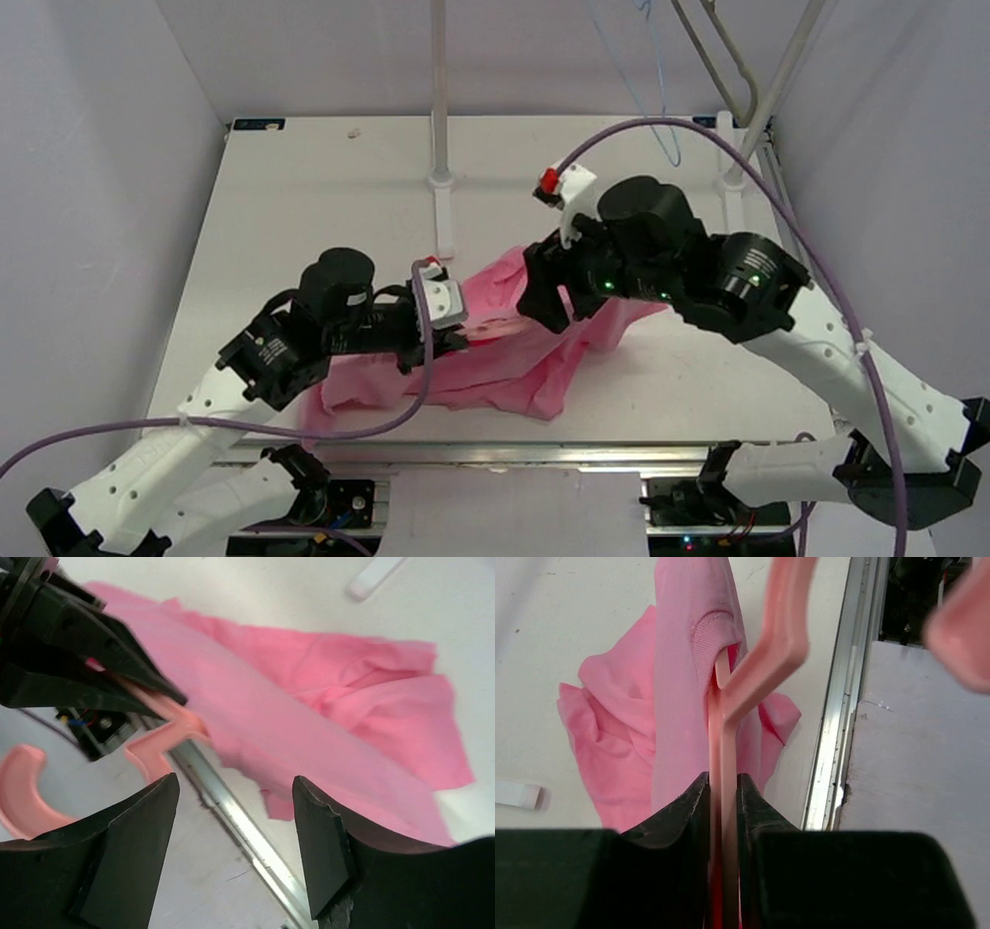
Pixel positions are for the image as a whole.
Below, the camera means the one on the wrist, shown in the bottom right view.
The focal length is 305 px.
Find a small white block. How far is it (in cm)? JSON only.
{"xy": [514, 793], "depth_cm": 38.3}
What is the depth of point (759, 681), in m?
0.098
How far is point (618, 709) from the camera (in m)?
0.390
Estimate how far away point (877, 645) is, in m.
0.412
